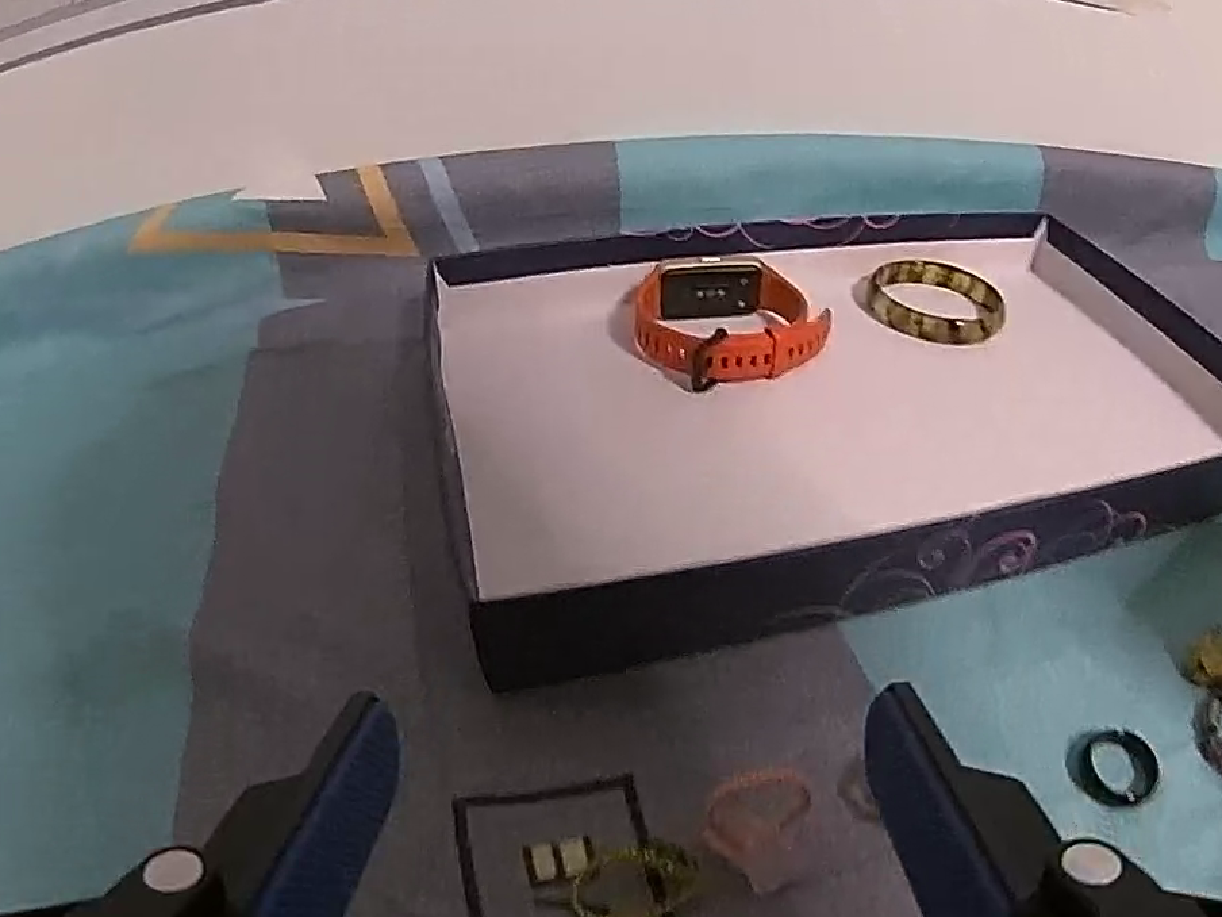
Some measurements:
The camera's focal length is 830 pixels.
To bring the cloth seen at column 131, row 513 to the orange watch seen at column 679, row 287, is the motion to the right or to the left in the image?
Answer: right
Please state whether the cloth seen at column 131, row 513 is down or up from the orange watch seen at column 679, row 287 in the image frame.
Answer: down
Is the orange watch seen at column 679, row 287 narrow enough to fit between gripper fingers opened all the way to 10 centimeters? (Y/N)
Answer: Y
